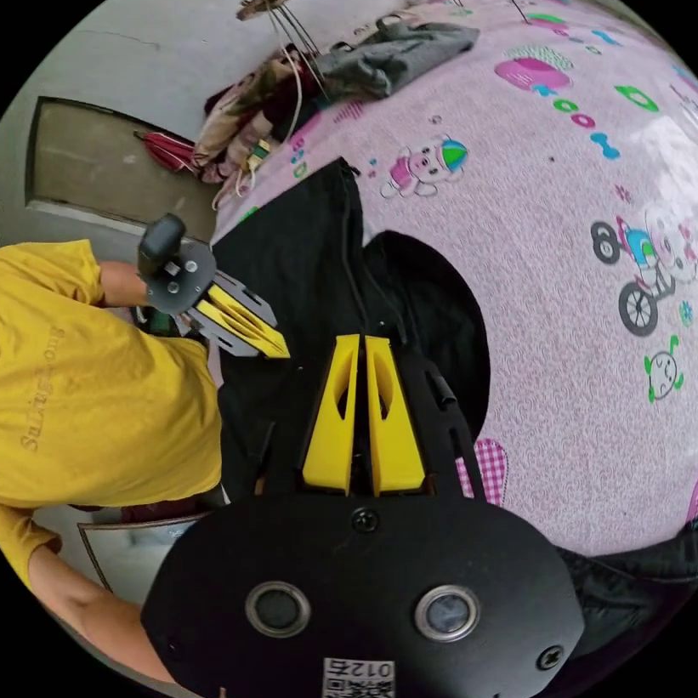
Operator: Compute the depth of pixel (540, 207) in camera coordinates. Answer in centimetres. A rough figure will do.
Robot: approx. 22 cm
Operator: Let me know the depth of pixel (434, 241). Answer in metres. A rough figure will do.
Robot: approx. 0.32 m
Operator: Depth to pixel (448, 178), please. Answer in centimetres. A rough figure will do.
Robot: approx. 30 cm
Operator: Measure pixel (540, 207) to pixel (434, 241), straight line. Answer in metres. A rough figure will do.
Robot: approx. 0.17 m
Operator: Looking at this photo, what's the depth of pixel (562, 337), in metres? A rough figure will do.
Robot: approx. 0.21 m
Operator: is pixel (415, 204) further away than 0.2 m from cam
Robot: yes
